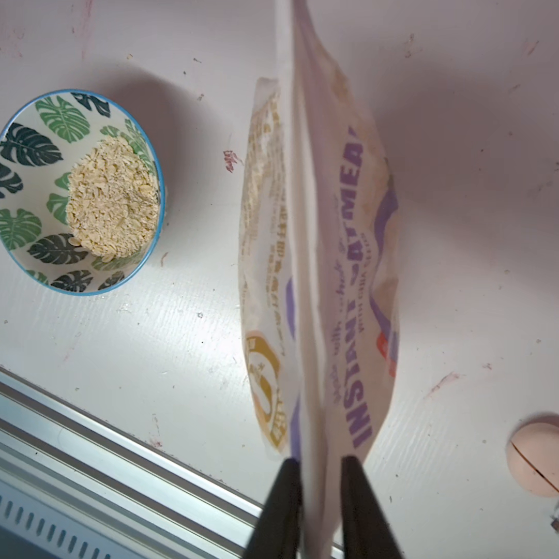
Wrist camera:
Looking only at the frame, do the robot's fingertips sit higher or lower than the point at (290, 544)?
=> In the frame, the robot's fingertips appear higher than the point at (290, 544).
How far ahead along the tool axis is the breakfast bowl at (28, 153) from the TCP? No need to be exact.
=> Around 0.18 meters to go.
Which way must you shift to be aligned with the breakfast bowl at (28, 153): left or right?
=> Left, as far as I can tell.
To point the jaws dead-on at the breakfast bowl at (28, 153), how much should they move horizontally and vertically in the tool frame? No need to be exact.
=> Shift 0.20 meters left and 0.05 meters up.
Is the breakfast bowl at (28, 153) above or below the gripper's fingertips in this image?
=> The breakfast bowl at (28, 153) appears above the gripper's fingertips in the image.
